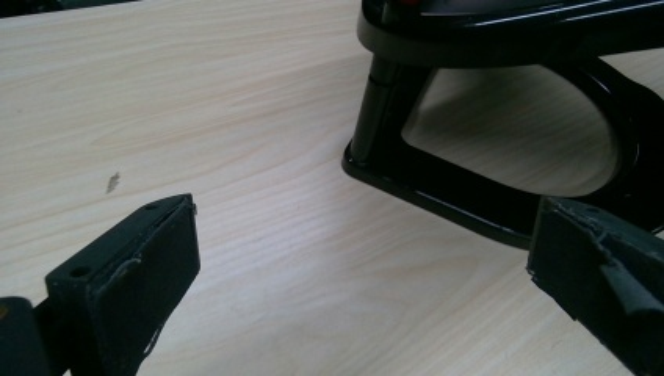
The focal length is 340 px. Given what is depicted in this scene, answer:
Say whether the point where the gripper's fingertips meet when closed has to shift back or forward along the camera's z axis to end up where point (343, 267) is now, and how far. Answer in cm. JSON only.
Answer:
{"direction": "forward", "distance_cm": 8.8}

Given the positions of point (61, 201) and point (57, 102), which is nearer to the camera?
point (61, 201)

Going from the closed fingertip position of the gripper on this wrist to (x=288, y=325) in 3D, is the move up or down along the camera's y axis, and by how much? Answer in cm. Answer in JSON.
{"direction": "down", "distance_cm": 6.5}

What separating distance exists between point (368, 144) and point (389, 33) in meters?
0.080

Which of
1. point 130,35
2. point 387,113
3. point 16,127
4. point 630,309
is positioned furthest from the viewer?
point 130,35

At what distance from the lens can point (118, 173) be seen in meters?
0.222

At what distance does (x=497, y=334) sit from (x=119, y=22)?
39.5 centimetres

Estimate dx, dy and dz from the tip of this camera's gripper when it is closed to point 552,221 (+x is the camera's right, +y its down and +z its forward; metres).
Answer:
(0.044, 0.001, -0.031)

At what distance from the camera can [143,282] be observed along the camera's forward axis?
6.7 cm

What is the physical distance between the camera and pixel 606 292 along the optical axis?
0.225 feet

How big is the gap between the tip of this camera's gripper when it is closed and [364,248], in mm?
101

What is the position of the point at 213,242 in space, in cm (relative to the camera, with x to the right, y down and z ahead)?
(-7.0, 3.2, 20.2)

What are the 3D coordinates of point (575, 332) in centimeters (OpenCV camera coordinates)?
(14.0, 8.3, 19.3)

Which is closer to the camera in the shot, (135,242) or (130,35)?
(135,242)

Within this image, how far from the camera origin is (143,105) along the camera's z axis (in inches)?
10.13

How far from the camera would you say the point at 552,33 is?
5.23 inches

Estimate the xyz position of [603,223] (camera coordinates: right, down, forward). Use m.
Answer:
(0.059, 0.008, 0.073)

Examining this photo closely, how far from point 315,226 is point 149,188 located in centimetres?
11.0

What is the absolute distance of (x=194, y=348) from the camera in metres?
0.169

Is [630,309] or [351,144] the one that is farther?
[351,144]

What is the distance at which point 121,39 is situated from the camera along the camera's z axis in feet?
0.983

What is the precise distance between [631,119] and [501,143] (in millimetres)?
122

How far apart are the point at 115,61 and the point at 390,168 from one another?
0.246 meters

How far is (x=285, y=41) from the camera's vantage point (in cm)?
32.2

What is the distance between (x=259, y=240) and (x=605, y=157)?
0.285 m

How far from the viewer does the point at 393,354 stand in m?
0.177

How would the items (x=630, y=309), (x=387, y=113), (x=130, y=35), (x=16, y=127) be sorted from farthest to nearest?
(x=130, y=35) → (x=16, y=127) → (x=387, y=113) → (x=630, y=309)
